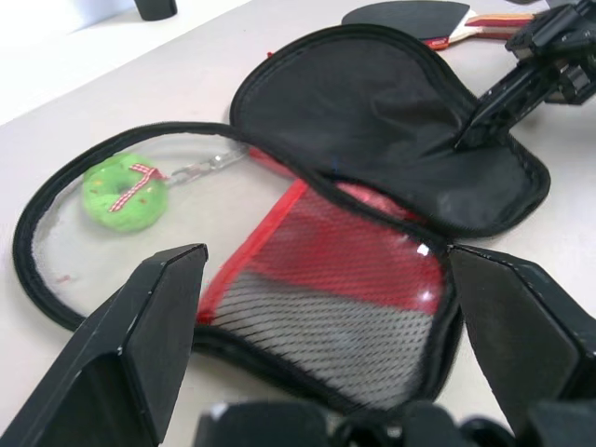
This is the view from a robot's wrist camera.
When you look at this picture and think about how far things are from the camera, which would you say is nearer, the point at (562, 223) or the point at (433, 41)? The point at (562, 223).
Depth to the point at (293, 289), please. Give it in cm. 19 cm.
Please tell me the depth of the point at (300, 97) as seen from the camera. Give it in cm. 31 cm.
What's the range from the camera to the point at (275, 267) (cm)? 20 cm.
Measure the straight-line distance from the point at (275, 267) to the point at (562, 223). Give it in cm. 17 cm.
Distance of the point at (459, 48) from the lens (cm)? 38 cm.
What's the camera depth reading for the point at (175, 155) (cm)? 28 cm.
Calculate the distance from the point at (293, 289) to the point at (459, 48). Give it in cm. 34 cm.
